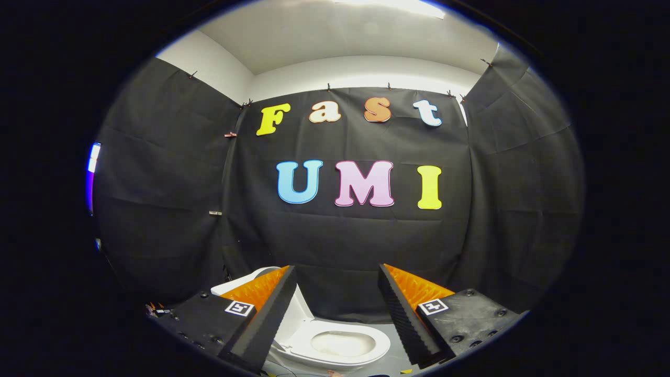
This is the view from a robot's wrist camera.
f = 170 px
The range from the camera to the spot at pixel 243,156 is 1.206 m.
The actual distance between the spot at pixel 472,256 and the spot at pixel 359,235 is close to 0.692 m.
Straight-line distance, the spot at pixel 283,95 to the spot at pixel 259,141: 0.647 m.
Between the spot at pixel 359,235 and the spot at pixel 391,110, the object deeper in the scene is the spot at pixel 391,110.
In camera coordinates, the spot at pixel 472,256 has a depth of 0.694 m.
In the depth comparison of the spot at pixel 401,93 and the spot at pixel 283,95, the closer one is the spot at pixel 401,93.
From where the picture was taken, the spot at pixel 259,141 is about 1.217 m away.
